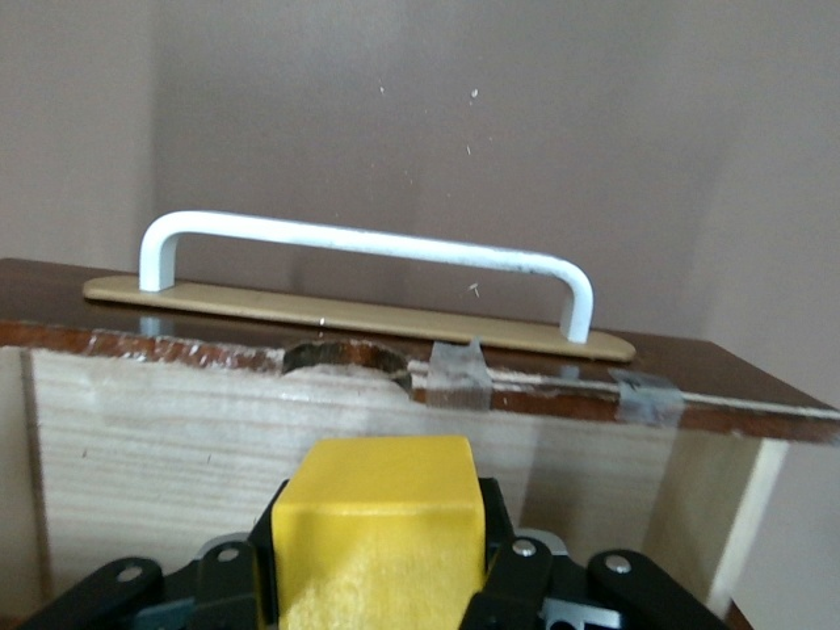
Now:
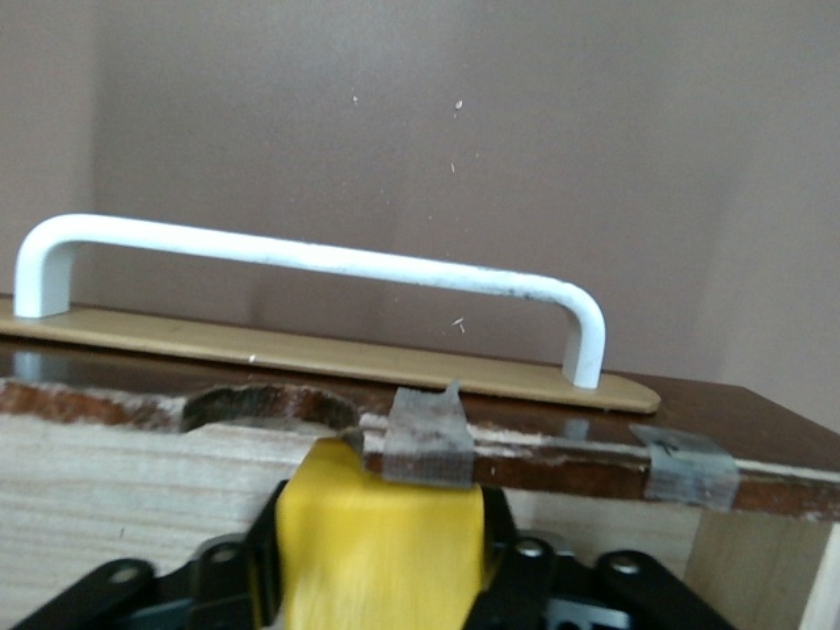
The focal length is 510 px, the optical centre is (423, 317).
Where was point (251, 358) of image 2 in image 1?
[321, 321]
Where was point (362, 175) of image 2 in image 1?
[389, 158]
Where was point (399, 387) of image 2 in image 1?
[435, 342]
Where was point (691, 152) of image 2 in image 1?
[683, 134]
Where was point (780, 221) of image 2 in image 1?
[763, 195]
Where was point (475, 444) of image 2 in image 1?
[492, 382]
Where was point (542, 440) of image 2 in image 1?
[541, 379]
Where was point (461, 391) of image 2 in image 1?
[481, 345]
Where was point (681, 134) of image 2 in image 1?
[675, 117]
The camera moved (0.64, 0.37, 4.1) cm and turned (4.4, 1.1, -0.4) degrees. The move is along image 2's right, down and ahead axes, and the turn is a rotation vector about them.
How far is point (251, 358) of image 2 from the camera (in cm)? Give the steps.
Same point in image 1: (321, 321)
Lens distortion: small
Without the rotation = (321, 321) rotated by (-4.4, -1.1, 0.4) degrees = (310, 360)
Disparity in x = 310 - 251 = 59 px
Pixels from centre = 310 - 423 = -113 px
Depth = (focal length · move right - pixels from centre · move ahead) / disparity = (510 · 0.64 - (-113) · 4.1) / 59 = (326.4 - (-463.3)) / 59 = 789.7 / 59 = 13.4 cm
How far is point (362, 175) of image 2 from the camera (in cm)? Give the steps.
Same point in image 1: (389, 158)
Lens distortion: small
Without the rotation = (389, 158) rotated by (-4.4, -1.1, 0.4) degrees = (381, 200)
Disparity in y = 200 - 175 = 25 px
Pixels from centre = 200 - 317 = -117 px
Depth = (focal length · move down - pixels from centre · move ahead) / disparity = (510 · 0.37 - (-117) · 4.1) / 25 = (188.7 - (-479.7)) / 25 = 668.4 / 25 = 26.7 cm
